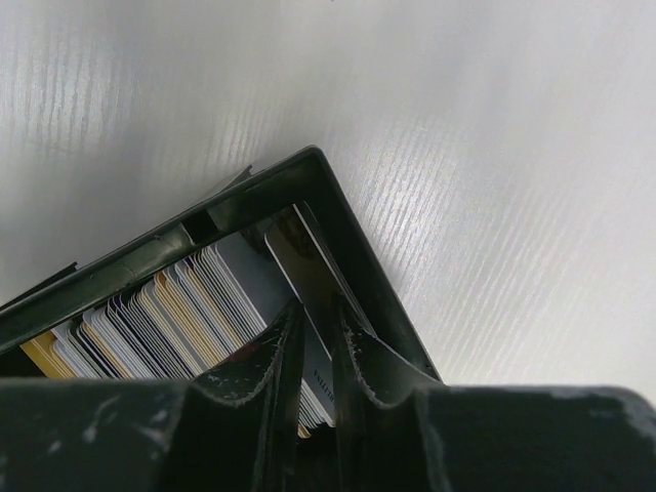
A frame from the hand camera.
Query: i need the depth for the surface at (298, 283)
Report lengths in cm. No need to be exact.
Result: approx. 14 cm
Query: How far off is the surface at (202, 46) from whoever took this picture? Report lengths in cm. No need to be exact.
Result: approx. 16 cm
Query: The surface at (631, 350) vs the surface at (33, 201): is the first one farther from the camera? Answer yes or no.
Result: yes
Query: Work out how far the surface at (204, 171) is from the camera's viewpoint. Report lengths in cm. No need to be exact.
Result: approx. 17 cm
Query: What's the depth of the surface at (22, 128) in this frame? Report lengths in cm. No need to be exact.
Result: approx. 16 cm
